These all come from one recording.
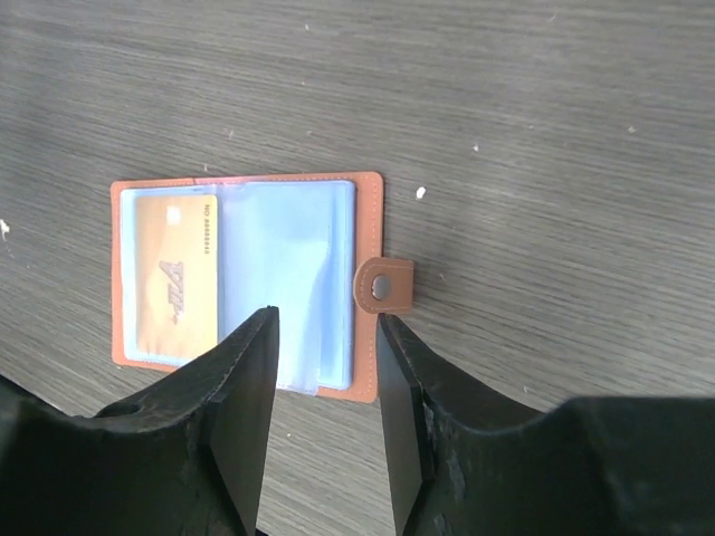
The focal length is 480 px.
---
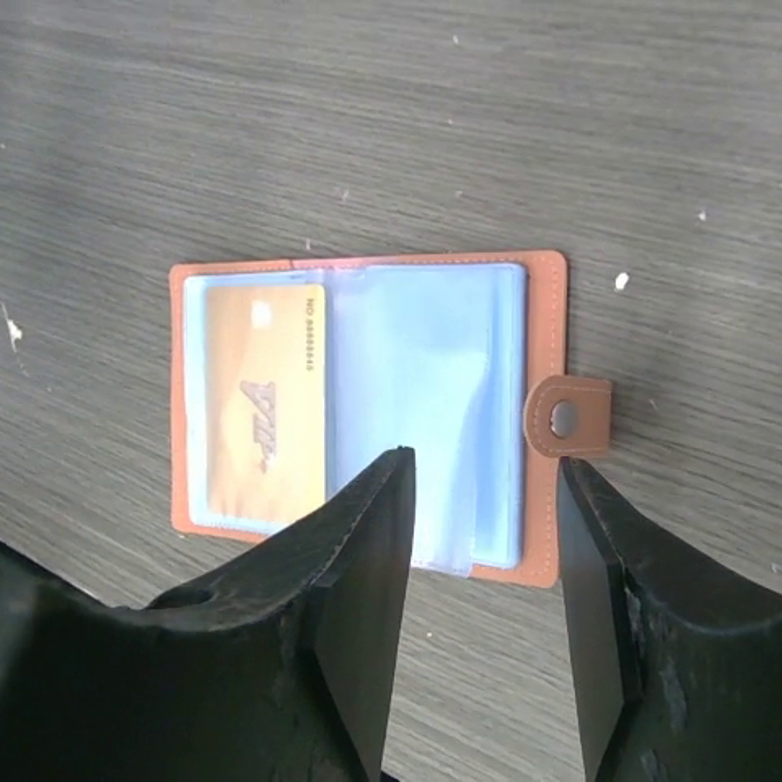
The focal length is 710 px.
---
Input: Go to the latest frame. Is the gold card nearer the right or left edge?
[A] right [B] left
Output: [B] left
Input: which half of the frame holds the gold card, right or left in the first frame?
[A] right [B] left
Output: [B] left
